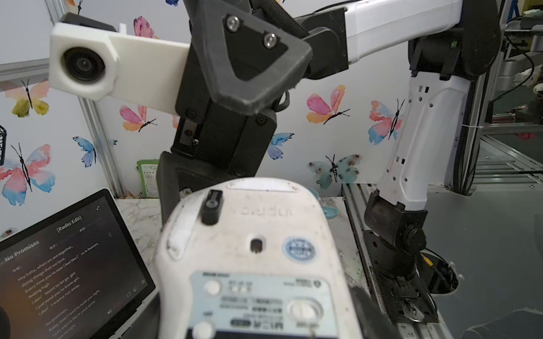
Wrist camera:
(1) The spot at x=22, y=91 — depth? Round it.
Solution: The spot at x=22, y=91 appears at a camera distance of 57 centimeters.
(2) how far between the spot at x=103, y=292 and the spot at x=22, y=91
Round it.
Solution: The spot at x=103, y=292 and the spot at x=22, y=91 are 48 centimeters apart.
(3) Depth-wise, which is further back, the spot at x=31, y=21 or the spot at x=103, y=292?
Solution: Of the pair the spot at x=31, y=21 and the spot at x=103, y=292, the one farther out is the spot at x=31, y=21.
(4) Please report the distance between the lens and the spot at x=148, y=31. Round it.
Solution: In camera coordinates, the spot at x=148, y=31 has a depth of 65 centimeters.
